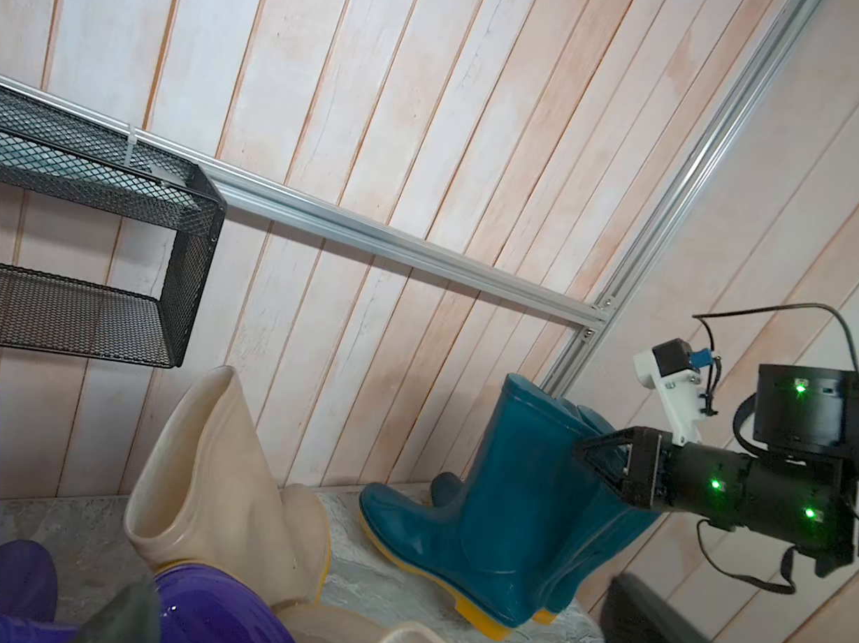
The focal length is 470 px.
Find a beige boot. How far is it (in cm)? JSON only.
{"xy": [208, 511], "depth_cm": 31.1}
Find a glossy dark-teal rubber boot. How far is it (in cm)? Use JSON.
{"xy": [525, 523], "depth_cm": 55.5}
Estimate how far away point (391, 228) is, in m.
0.551
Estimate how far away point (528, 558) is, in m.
0.560
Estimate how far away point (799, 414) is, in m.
0.335
